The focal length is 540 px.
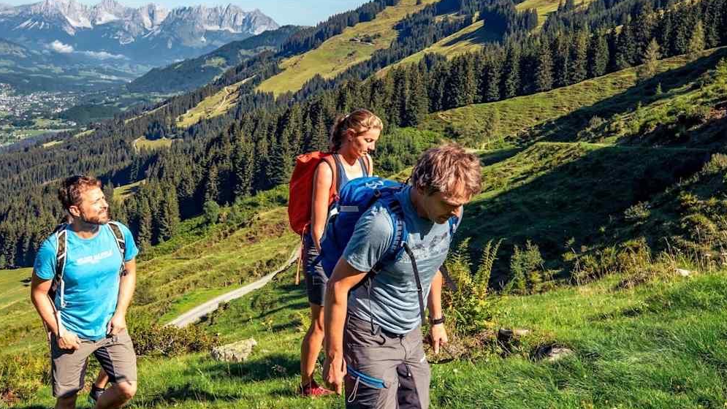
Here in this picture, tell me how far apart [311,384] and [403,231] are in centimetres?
370

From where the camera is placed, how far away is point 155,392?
26.3 ft

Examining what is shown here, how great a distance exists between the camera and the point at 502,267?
1032 inches

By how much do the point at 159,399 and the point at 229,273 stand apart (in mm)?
47388

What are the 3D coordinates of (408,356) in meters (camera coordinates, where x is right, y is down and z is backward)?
(0.32, 1.11, -3.88)

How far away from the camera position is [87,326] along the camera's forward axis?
557 cm

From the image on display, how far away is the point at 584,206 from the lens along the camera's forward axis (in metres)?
30.4

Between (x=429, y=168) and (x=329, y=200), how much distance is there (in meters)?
2.25

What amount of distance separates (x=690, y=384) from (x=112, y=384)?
5.97 metres

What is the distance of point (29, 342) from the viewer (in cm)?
3894

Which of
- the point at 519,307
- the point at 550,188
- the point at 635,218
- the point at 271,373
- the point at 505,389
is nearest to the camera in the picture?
the point at 505,389

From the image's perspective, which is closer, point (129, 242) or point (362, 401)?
point (362, 401)

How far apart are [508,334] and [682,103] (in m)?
49.4

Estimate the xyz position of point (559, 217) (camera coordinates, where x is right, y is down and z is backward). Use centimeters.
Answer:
(1087, 75, -3034)

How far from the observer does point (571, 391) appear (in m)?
5.49

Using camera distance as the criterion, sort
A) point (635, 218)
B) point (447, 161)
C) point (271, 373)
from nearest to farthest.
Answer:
1. point (447, 161)
2. point (271, 373)
3. point (635, 218)

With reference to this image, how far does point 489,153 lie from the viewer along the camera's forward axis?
218 feet

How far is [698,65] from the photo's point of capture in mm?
76324

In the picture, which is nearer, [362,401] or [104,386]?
[362,401]

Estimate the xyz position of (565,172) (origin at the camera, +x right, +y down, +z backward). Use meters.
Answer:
(13.77, -2.13, -37.48)

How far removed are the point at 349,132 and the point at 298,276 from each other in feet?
6.38

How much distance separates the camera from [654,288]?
9.07m

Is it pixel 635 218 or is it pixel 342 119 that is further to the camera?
pixel 635 218
